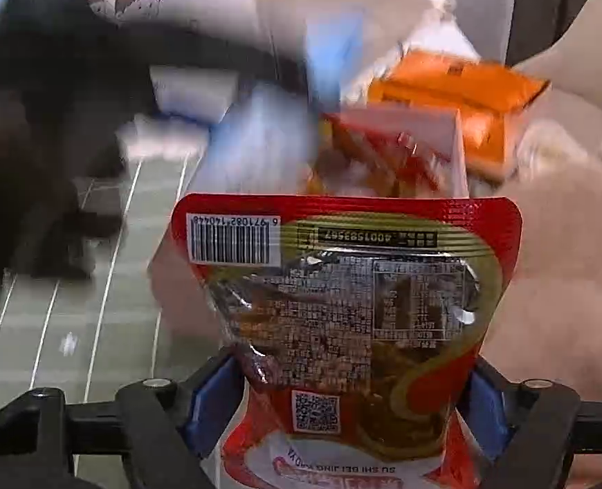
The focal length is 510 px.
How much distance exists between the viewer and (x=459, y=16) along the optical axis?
79.54 inches

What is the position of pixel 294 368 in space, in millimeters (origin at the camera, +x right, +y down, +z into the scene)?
(-2, 27, 109)

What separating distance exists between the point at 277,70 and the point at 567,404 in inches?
6.72

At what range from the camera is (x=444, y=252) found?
0.090m

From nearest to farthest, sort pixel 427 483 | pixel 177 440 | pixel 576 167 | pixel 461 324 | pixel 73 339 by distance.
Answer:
pixel 177 440, pixel 461 324, pixel 427 483, pixel 576 167, pixel 73 339

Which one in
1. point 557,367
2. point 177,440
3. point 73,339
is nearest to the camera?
point 177,440

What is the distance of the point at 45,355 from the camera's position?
0.342 metres

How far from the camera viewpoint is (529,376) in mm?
197

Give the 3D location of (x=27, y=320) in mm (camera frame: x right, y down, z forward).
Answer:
(-218, 60, 365)

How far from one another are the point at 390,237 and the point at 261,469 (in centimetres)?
7.4

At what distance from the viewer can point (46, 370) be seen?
333 mm

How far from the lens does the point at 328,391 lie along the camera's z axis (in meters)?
0.110

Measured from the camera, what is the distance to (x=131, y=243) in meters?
0.415

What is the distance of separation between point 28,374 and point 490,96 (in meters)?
0.424

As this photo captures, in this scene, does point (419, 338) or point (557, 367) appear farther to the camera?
point (557, 367)

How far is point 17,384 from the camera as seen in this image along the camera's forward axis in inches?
12.79

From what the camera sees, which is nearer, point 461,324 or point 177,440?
point 177,440

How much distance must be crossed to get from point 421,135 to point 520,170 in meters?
0.099

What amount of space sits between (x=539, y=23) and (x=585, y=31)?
2.401ft

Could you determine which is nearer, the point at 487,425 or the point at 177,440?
the point at 177,440

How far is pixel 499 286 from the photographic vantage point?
0.092 m

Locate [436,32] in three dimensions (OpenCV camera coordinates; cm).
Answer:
(18.7, -29.9, 66.6)
